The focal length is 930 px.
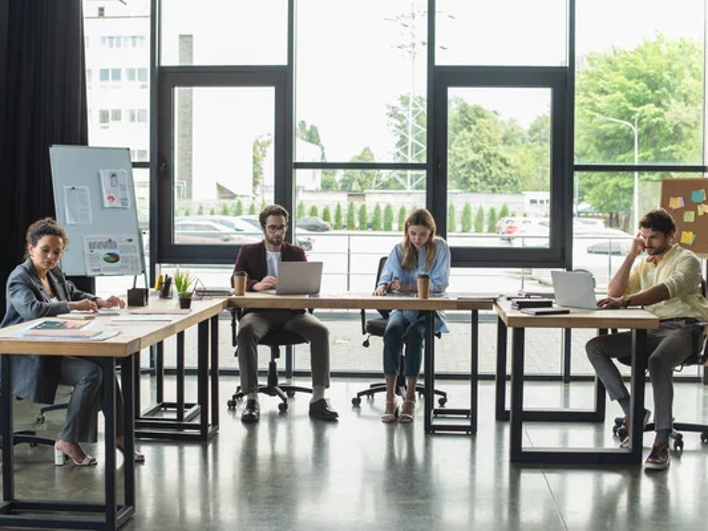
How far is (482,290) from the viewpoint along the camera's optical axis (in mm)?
6661

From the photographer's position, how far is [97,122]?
266 inches

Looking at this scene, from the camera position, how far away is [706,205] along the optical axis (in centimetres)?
607

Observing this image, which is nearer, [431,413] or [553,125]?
[431,413]

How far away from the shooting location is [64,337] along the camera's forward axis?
353 centimetres

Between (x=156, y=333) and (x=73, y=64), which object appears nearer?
(x=156, y=333)

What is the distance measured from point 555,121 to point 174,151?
8.96ft

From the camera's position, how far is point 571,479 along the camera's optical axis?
4.23m

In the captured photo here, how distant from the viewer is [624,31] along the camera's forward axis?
6.47 meters

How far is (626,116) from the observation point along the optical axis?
650 centimetres

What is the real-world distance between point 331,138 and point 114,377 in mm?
3461

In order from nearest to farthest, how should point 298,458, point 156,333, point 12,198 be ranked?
point 156,333 → point 298,458 → point 12,198

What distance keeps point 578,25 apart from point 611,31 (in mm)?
235

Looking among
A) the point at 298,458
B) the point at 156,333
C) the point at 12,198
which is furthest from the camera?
the point at 12,198

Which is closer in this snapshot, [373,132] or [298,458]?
[298,458]

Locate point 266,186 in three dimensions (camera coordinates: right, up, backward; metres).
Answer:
(-0.63, 0.57, -6.71)

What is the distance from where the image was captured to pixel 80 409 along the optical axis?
3.99m

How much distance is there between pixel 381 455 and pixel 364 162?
2.63m

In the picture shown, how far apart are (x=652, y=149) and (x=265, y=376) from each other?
316 cm

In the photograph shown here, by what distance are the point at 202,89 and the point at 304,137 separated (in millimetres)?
822

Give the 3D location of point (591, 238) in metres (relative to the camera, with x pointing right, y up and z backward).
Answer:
(1.68, 0.19, -6.58)

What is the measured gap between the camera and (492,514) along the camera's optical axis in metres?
3.73

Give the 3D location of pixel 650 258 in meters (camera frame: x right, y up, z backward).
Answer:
(1.60, 0.04, -5.03)
